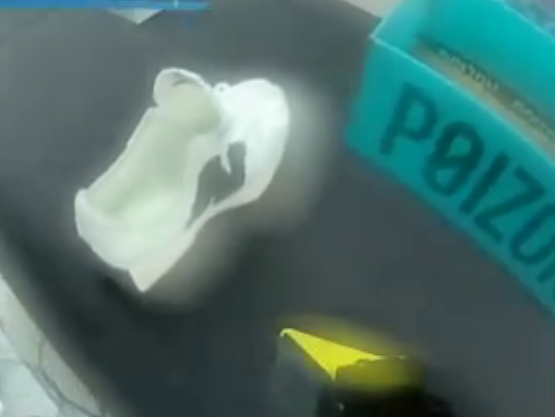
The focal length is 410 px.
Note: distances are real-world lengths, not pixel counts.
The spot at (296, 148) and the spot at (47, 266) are 0.318 m apart.
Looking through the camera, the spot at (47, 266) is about 0.375 m away.
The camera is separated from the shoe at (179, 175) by 0.350 m.
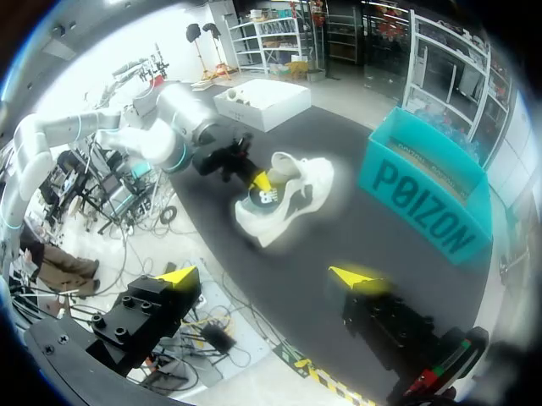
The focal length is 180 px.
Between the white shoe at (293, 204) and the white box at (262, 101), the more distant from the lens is the white box.
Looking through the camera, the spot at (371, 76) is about 2.338 m away.
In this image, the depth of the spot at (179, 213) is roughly 1.495 m.
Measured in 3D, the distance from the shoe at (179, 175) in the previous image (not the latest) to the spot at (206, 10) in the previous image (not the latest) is 0.416 m.
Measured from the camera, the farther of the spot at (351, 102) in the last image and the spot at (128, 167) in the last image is the spot at (351, 102) in the last image.
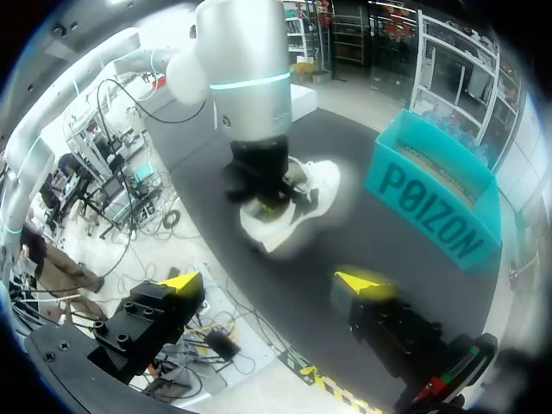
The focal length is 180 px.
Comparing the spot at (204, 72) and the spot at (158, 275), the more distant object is the spot at (158, 275).
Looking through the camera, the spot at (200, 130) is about 0.792 m away.
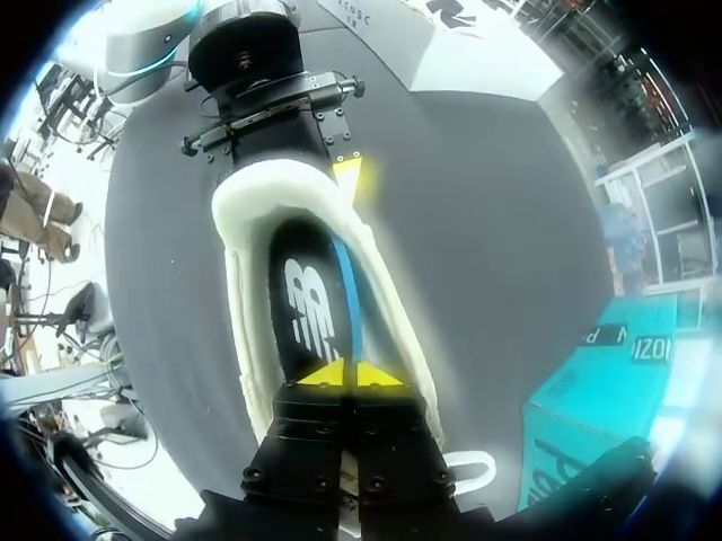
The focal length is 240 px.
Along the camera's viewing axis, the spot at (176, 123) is 0.183 m out.
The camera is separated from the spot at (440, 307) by 0.188 m.
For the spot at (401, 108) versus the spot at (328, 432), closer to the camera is the spot at (328, 432).
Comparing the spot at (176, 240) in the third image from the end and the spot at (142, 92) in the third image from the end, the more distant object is the spot at (142, 92) in the third image from the end.
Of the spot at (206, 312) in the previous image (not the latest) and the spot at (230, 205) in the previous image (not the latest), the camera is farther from the spot at (206, 312) in the previous image (not the latest).
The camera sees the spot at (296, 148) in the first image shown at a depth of 0.491 m.
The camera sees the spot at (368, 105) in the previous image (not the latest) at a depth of 2.155 m.
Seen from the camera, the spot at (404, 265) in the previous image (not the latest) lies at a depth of 0.316 m.
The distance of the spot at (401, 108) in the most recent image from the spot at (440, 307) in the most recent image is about 0.207 m.
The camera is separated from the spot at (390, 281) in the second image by 0.295 m.
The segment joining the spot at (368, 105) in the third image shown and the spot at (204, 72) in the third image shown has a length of 2.923 m.
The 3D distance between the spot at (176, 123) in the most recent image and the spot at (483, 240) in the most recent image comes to 0.366 m.
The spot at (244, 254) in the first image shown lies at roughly 0.413 m from the camera.
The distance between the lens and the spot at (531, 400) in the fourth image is 0.181 m.
